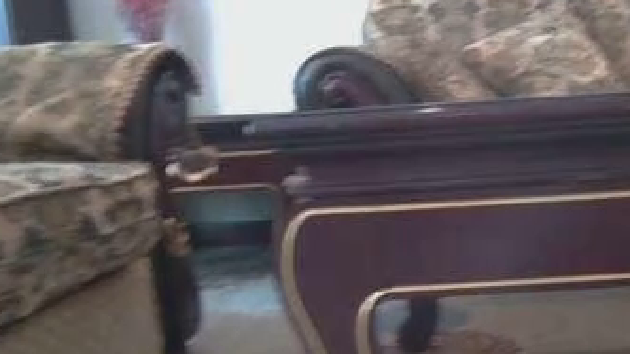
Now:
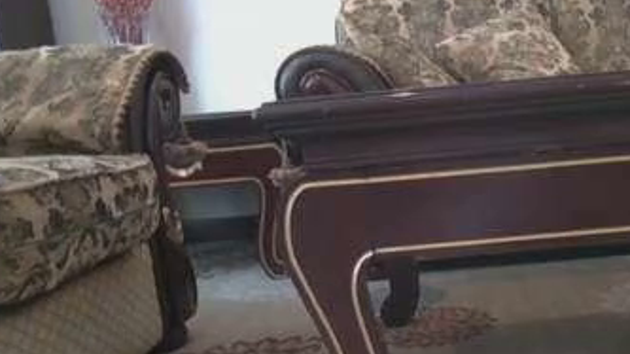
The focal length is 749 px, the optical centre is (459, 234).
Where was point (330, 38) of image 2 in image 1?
[356, 37]
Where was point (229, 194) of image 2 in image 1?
[246, 197]
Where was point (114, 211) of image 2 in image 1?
[103, 227]
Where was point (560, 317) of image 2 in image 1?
[592, 350]
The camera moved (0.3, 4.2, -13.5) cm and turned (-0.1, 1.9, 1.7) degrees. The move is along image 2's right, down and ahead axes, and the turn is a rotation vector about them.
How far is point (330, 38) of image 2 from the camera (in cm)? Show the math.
Match in image 1: (356, 37)
Lens distortion: small
Corrected for the turn = (356, 37) rotated by (0.1, -1.9, -1.7) degrees = (325, 38)
Disparity in x = 325 - 330 = -5 px, too small to triangulate
Estimated depth ≈ 292.8 cm
